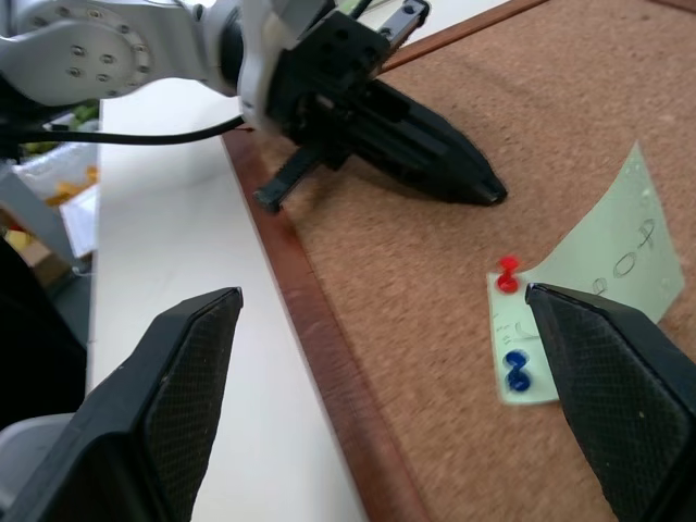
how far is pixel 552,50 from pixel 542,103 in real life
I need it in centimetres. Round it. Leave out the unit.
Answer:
6
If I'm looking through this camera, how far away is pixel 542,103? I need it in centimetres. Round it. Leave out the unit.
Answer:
22
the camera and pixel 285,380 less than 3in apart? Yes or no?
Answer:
No.
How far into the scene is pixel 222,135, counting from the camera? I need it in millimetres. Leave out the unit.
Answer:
277
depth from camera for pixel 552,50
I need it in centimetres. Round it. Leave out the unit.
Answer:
25
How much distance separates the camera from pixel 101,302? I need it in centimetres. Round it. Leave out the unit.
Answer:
21
